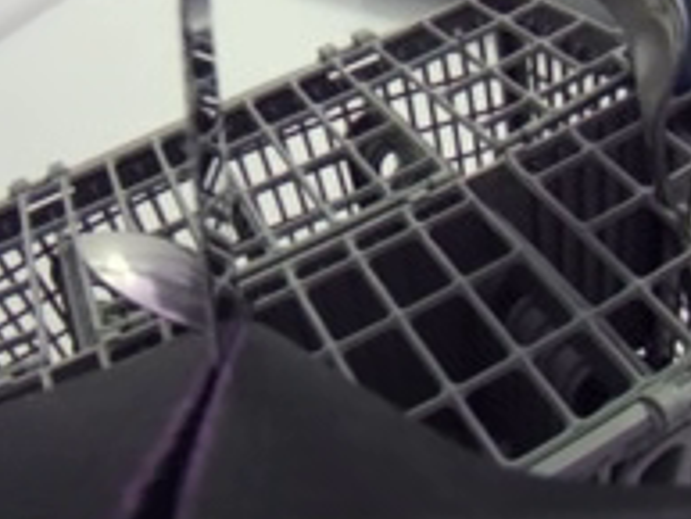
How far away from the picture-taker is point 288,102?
0.755 ft

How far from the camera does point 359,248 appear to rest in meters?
0.18

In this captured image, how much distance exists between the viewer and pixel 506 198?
18.1cm

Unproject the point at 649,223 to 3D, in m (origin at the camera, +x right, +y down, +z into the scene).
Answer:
(0.067, -0.006, 0.171)

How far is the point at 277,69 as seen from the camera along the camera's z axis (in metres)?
0.47

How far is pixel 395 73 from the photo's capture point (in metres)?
0.23

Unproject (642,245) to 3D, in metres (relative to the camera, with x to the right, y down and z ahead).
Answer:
(0.066, -0.002, 0.172)

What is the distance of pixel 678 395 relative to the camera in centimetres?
13.5

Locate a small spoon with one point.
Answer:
(137,280)

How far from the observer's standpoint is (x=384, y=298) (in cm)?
16.5

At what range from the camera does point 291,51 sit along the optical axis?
48.4 cm
